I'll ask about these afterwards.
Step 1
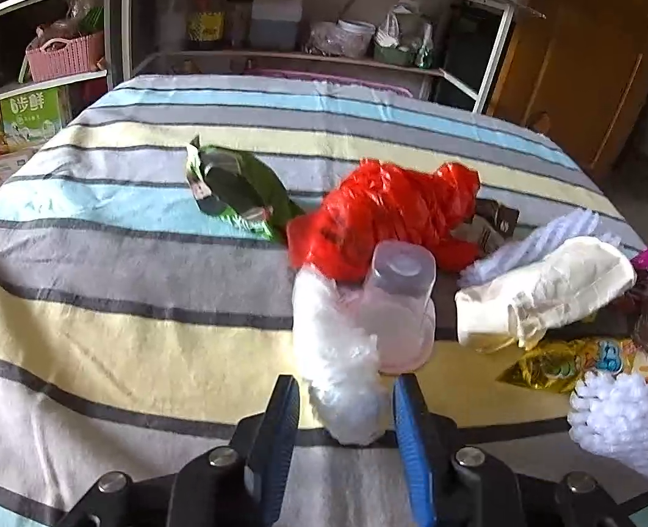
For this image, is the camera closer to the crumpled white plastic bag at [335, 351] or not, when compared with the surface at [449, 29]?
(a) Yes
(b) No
a
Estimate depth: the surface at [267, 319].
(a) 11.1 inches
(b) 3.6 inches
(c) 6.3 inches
c
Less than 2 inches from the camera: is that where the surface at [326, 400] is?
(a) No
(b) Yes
a
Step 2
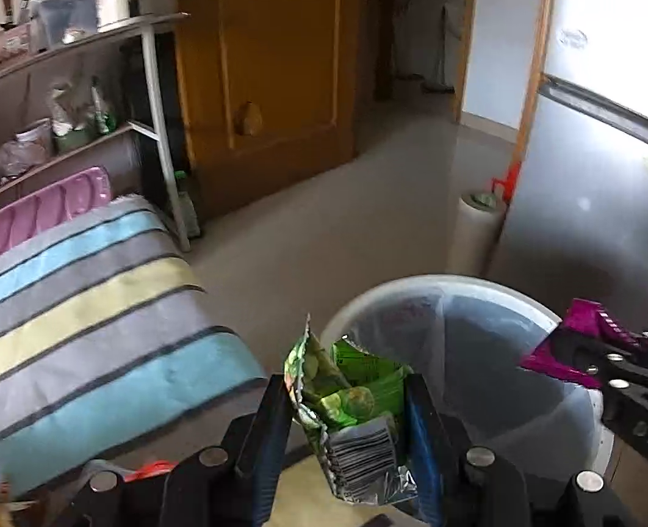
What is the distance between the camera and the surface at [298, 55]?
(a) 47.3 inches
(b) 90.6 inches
a
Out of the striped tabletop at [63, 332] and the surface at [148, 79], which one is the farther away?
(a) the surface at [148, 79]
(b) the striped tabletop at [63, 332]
a
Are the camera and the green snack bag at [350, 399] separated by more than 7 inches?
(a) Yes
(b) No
b
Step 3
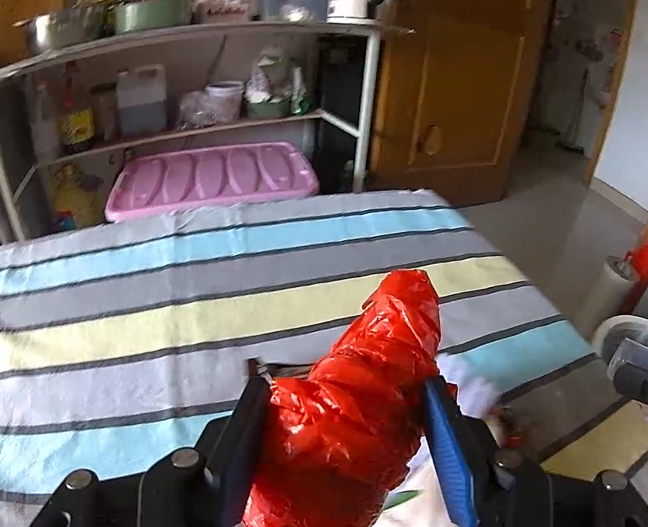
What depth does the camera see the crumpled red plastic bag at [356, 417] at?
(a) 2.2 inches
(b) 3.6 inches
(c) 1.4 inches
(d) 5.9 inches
b
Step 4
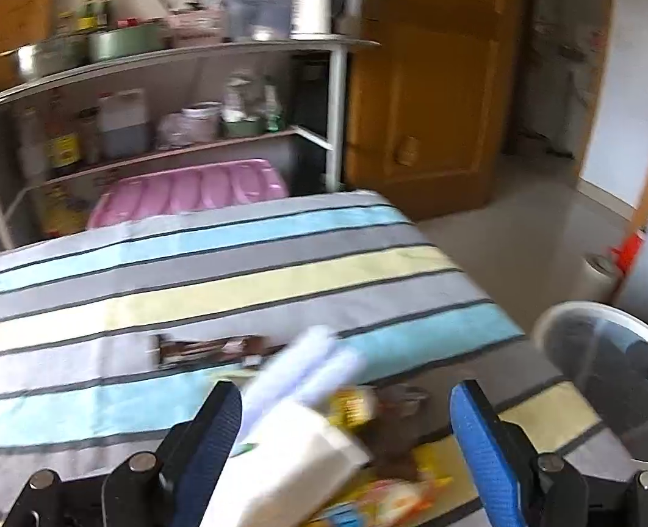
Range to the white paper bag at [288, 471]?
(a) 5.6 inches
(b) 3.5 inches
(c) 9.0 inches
a
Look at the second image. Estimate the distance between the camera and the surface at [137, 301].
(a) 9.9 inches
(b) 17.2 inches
a
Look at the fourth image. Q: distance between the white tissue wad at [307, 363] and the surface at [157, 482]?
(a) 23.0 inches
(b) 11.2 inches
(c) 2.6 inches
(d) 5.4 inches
d
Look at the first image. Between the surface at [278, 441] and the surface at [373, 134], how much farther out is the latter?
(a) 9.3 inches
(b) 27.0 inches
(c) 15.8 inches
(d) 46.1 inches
a
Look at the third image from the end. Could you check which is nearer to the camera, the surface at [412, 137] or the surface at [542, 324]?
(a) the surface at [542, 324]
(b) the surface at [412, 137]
a
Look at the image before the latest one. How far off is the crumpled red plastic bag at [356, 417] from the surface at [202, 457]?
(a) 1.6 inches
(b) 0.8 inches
a
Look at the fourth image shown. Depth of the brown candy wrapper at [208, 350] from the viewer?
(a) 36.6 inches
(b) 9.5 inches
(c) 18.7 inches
b
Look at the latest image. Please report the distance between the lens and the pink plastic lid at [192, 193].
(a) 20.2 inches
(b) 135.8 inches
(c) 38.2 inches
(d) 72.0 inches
c
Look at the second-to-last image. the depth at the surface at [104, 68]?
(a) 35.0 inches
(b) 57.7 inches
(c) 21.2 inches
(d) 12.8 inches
a
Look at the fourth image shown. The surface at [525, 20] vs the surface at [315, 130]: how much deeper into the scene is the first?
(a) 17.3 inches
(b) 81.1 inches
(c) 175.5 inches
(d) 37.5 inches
d
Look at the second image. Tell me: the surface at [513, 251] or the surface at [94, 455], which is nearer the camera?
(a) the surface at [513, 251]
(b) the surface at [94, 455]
b
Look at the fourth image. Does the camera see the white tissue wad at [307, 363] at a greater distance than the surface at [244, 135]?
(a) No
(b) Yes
a
